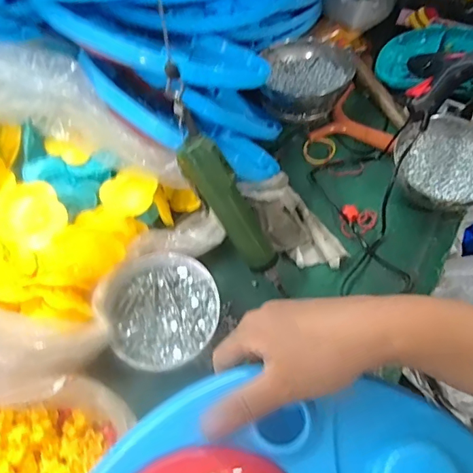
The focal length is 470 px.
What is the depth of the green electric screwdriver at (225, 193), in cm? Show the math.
Edge pixels: (181, 146), (285, 296)
True size across the line of sight ≈ 22.1 cm
Size in pixels = √((285 - 181)² + (296 - 146)²) = 183 px
Depth = focal length × true size / size in pixels = 470 × 22.1 / 183 = 56.8 cm
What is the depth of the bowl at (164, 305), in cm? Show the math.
Edge pixels: (93, 305), (220, 305)
True size across the line of sight ≈ 16.2 cm
Size in pixels = 220 - 93 = 127 px
Depth = focal length × true size / size in pixels = 470 × 16.2 / 127 = 60.0 cm
